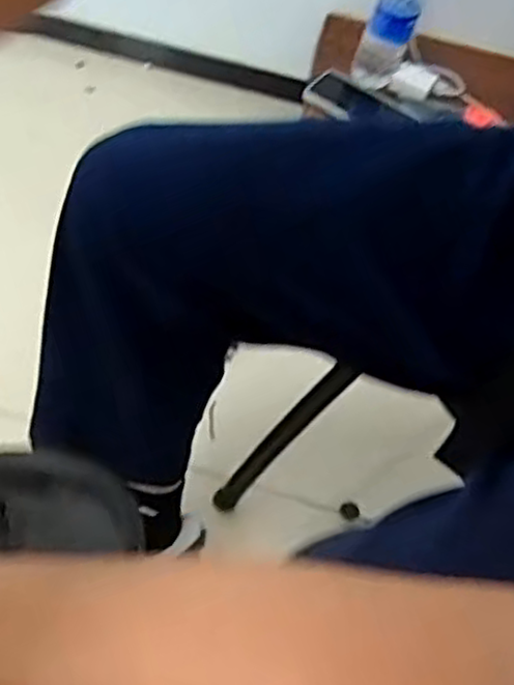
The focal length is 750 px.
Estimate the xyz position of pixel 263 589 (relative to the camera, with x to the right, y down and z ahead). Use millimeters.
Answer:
(1, 87, 269)

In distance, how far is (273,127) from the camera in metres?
0.496

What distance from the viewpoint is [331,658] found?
0.246 m

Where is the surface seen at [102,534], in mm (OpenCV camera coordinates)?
(-93, 114, 439)

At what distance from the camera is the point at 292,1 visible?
1.207 metres

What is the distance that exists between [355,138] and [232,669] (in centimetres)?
35.0

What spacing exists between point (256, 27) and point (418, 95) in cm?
28.8

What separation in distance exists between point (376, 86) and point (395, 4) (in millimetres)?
122

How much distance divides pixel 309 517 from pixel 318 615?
0.677 metres

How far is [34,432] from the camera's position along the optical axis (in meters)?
0.659

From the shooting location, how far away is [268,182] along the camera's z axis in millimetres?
478

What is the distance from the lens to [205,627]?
25.5 cm

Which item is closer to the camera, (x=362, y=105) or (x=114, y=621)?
(x=114, y=621)

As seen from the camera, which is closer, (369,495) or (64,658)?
(64,658)

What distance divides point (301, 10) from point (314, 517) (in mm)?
810

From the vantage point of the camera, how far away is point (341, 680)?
240 millimetres

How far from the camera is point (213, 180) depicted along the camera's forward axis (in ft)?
1.565

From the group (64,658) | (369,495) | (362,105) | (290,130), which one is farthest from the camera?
(362,105)

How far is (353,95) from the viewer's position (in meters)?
1.153

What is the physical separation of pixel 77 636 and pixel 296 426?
0.565 meters

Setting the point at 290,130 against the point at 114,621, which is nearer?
the point at 114,621

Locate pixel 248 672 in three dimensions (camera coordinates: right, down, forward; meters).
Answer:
(-0.004, 0.105, 0.243)

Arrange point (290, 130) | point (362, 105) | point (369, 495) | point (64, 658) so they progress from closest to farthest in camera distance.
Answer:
point (64, 658) < point (290, 130) < point (369, 495) < point (362, 105)
